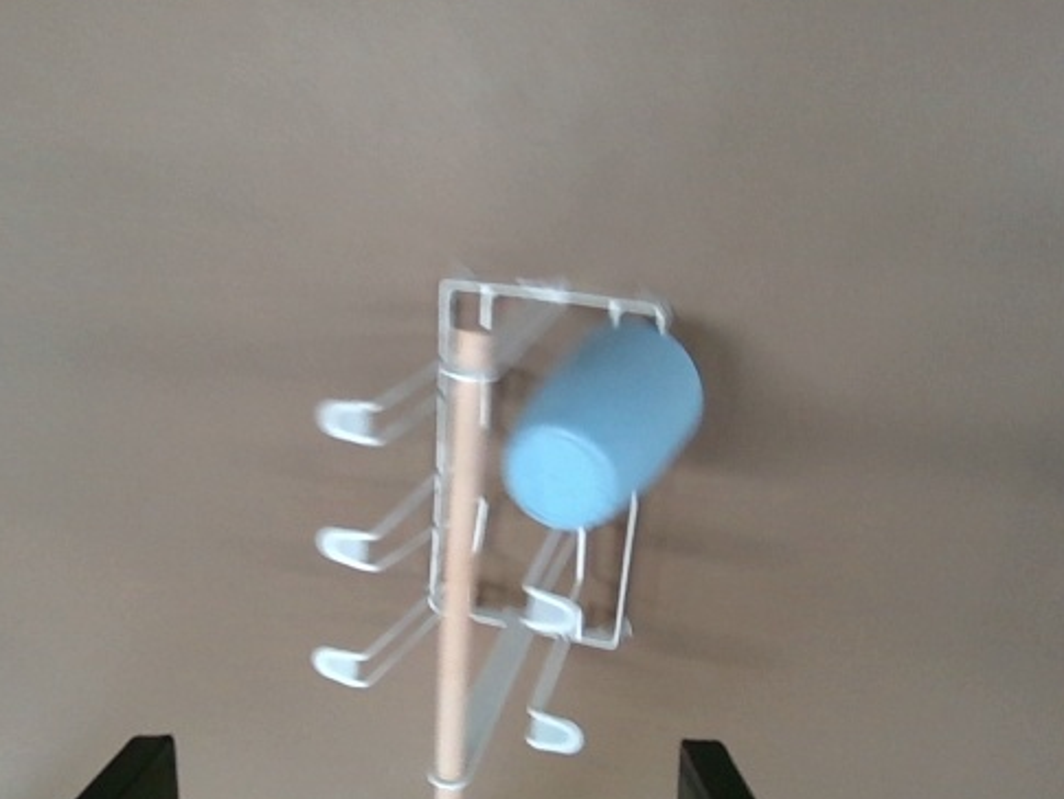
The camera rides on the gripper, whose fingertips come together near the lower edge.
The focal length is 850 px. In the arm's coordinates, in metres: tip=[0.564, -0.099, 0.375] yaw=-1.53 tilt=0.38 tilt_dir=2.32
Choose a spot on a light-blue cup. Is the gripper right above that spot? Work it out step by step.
Light-blue cup: at (597, 435)
Going straight down, the gripper lands at: (604, 452)
Offset right in the picture ≈ -0.004 m
Offset up in the picture ≈ 0.006 m
Picture right, in the arm's axes = (cos(yaw), sin(yaw)) = (cos(-1.53), sin(-1.53)) = (0.041, -0.999)
Picture up, in the arm's axes = (-sin(yaw), cos(yaw)) = (0.999, 0.041)
Move = offset right × picture right + offset up × picture up = -0.004 × (0.041, -0.999) + 0.006 × (0.999, 0.041) = (0.006, 0.004) m
New position = tip + move = (0.564, -0.099) + (0.006, 0.004) = (0.570, -0.095) m
Length of the move = √(0.006² + 0.004²) = 0.007 m
Lined up (within 0.02 m)? 0.007 < 0.02, so yes
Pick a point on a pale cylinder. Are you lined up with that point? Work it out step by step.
Pale cylinder: at (470, 343)
Going straight down, the gripper lands at: (604, 452)
Offset right in the picture ≈ -0.054 m
Offset up in the picture ≈ 0.047 m
Picture right, in the arm's axes = (cos(yaw), sin(yaw)) = (cos(-1.53), sin(-1.53)) = (0.041, -0.999)
Picture up, in the arm's axes = (-sin(yaw), cos(yaw)) = (0.999, 0.041)
Move = offset right × picture right + offset up × picture up = -0.054 × (0.041, -0.999) + 0.047 × (0.999, 0.041) = (0.045, 0.056) m
New position = tip + move = (0.564, -0.099) + (0.045, 0.056) = (0.609, -0.043) m
Length of the move = √(0.045² + 0.056²) = 0.072 m
Lined up (within 0.02 m)? 0.072 ≥ 0.02, so no
